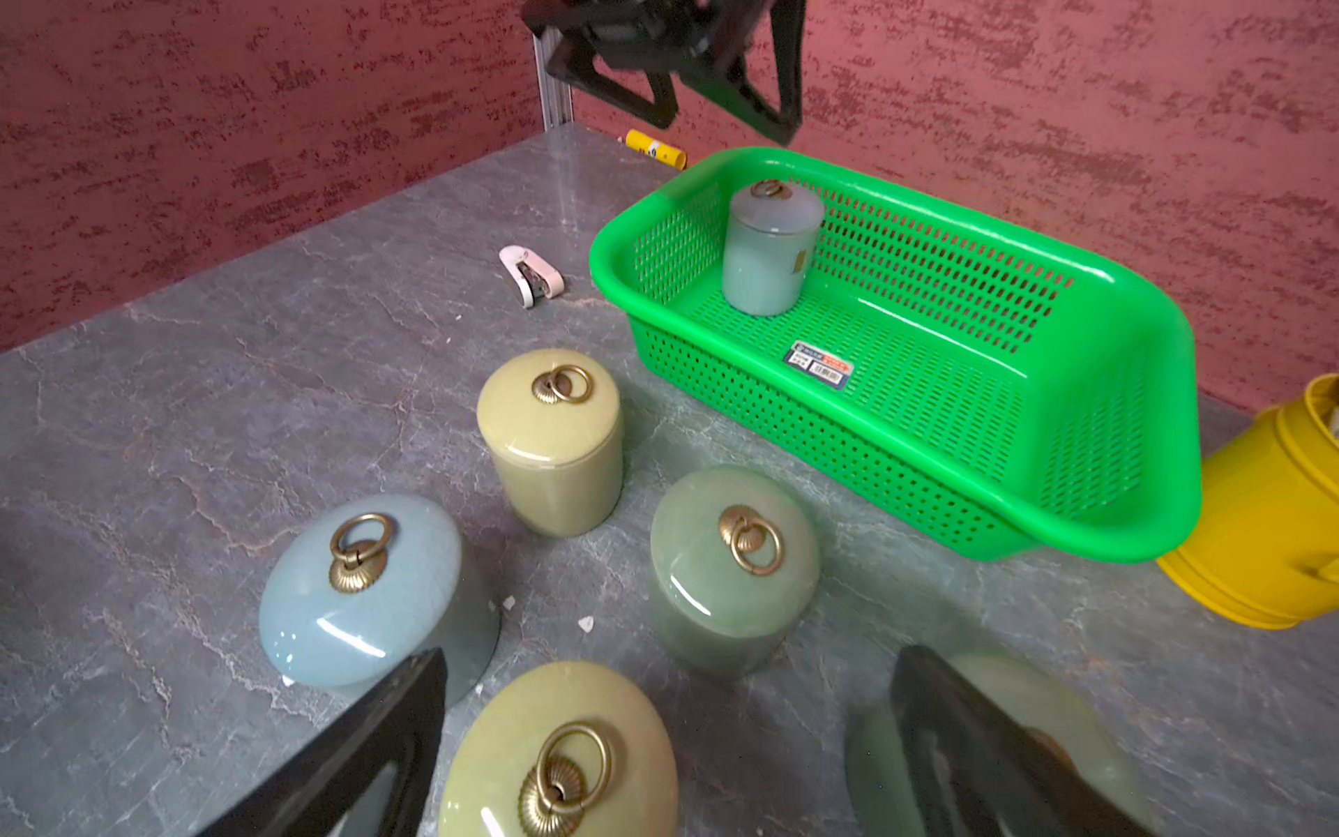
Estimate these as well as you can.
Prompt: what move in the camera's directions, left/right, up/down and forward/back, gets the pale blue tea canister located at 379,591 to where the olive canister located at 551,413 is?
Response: 57 millimeters right, 67 millimeters up, 59 millimeters forward

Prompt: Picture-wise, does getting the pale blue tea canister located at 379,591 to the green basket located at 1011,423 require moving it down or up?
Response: up

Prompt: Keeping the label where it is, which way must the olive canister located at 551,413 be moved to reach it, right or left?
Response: right

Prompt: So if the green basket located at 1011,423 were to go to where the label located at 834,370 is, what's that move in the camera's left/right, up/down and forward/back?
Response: 133 millimeters left, 42 millimeters up, 28 millimeters forward

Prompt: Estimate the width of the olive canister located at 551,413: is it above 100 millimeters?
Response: no

